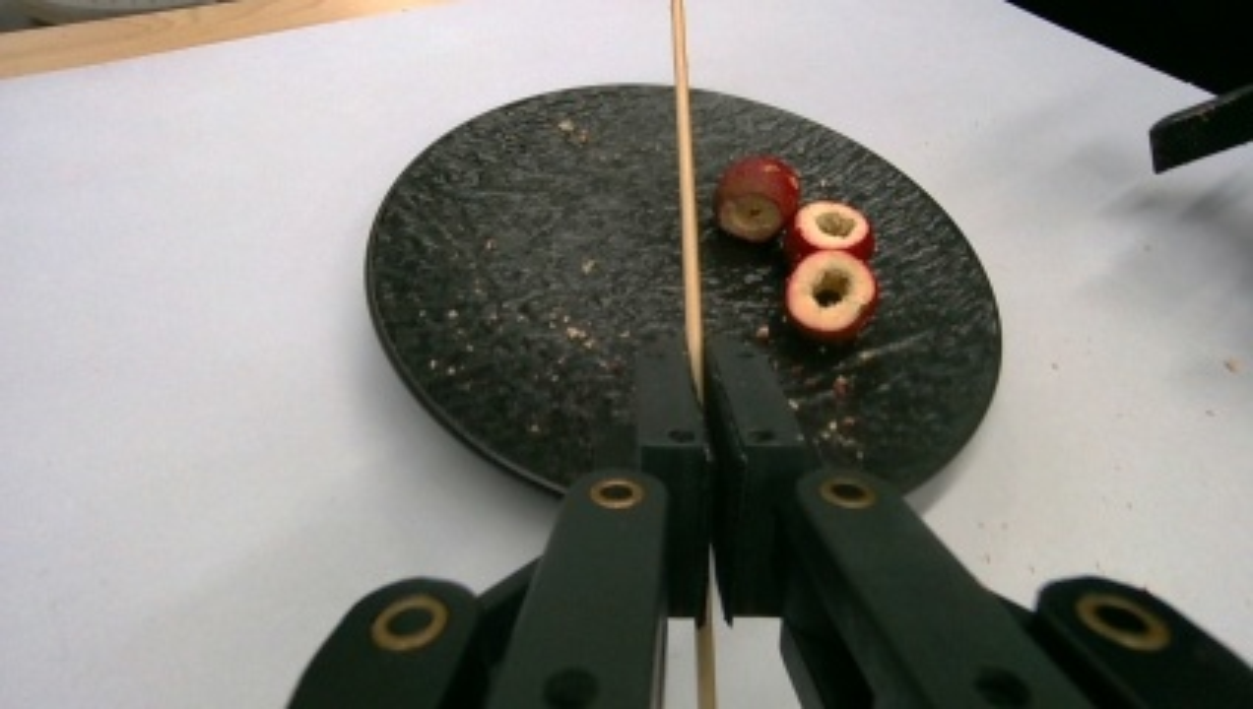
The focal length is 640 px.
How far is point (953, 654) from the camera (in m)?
0.049
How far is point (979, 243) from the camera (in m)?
0.274
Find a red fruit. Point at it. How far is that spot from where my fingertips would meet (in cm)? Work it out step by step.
Where the fingertips would meet: at (681, 397), depth ≈ 11.4 cm
Red fruit: at (758, 184), depth ≈ 22.4 cm
Ahead = object depth - fingertip depth = 22.4 - 11.4 = 11.0 cm
Right of the fingertips ≈ 3.6 cm
Down from the fingertips ≈ -6.7 cm
Total distance = √(ahead² + right² + down²) = √(11.0² + 3.6² + (-6.7)²) = 13.4 cm
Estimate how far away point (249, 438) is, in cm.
18.0
